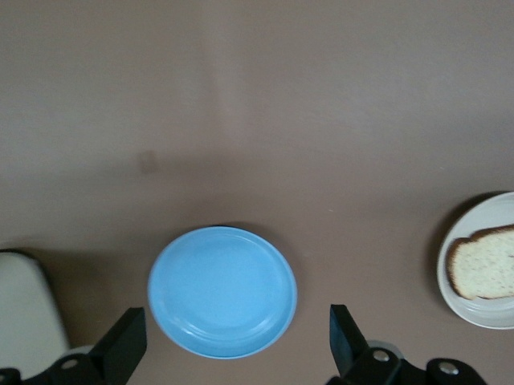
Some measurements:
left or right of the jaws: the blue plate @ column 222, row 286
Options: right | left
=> left
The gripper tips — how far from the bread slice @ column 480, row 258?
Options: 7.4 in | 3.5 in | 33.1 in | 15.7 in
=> 15.7 in
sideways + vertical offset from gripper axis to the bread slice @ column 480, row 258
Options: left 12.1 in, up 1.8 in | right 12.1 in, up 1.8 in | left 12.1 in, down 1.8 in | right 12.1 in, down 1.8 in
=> right 12.1 in, down 1.8 in
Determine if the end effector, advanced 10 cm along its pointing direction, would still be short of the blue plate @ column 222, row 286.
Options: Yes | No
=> Yes
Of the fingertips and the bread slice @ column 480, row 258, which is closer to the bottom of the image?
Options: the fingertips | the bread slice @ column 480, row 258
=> the fingertips
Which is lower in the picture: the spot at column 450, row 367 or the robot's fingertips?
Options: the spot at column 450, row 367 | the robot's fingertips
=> the spot at column 450, row 367
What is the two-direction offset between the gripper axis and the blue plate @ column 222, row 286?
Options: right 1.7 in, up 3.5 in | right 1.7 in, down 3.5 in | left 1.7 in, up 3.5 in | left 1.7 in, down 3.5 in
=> left 1.7 in, down 3.5 in
